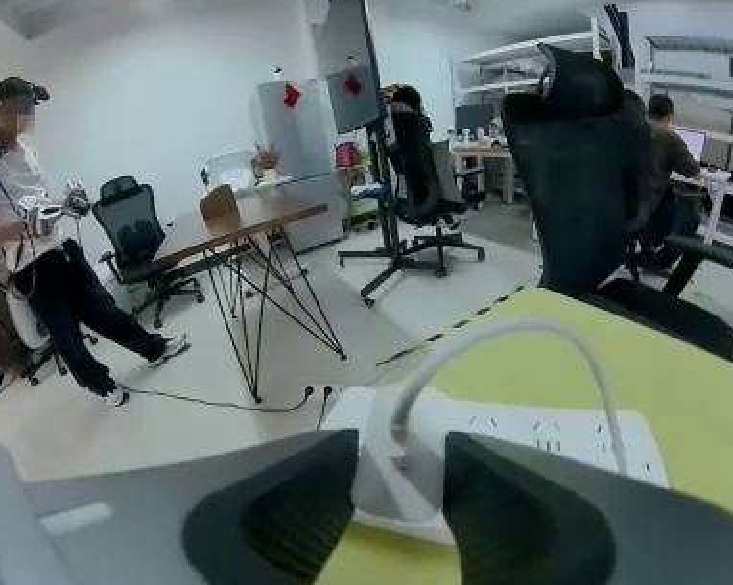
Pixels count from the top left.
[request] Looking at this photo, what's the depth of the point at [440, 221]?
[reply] 206.2 centimetres
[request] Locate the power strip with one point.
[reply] [559, 444]
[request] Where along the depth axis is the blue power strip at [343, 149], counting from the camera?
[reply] not visible
